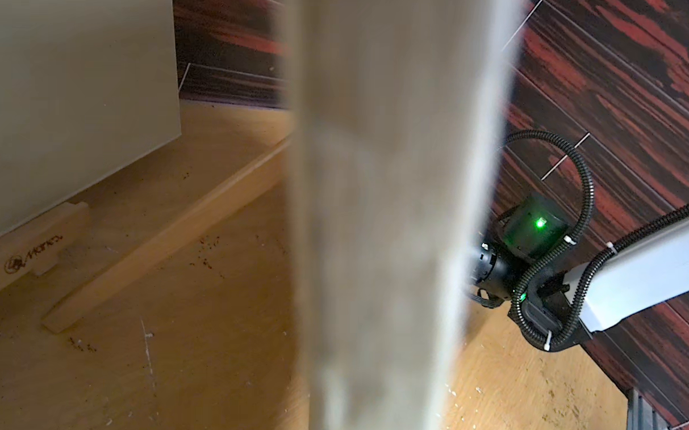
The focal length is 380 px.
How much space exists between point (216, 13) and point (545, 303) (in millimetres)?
499

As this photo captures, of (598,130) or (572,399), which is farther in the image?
(598,130)

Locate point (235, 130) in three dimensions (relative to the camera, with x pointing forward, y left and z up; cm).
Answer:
(52.9, 15.0, 11.0)

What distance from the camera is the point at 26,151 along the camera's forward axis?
9.55 inches

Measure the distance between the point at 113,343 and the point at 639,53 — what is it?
2.591ft

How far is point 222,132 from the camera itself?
0.51m

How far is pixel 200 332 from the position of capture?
1.038 ft

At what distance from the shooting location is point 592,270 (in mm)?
390

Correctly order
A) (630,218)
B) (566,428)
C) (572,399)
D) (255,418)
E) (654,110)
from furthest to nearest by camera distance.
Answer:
(630,218)
(654,110)
(572,399)
(566,428)
(255,418)

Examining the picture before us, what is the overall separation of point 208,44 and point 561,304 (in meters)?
0.51

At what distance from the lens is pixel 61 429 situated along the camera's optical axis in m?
0.23

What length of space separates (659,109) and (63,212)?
788 millimetres

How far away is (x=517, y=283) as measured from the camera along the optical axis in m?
0.42

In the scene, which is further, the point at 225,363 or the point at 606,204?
the point at 606,204

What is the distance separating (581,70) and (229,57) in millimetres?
585

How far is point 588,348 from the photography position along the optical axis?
2.319 feet

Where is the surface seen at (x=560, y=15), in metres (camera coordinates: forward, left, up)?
(0.654, -0.378, 0.328)

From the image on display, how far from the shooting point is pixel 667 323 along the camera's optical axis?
654 millimetres

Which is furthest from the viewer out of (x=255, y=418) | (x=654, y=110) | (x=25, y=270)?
(x=654, y=110)

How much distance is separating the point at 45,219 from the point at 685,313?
0.88m

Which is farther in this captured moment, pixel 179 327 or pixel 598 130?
pixel 598 130

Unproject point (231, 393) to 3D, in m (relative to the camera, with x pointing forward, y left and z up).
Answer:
(0.300, 0.087, -0.129)

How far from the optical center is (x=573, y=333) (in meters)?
0.40
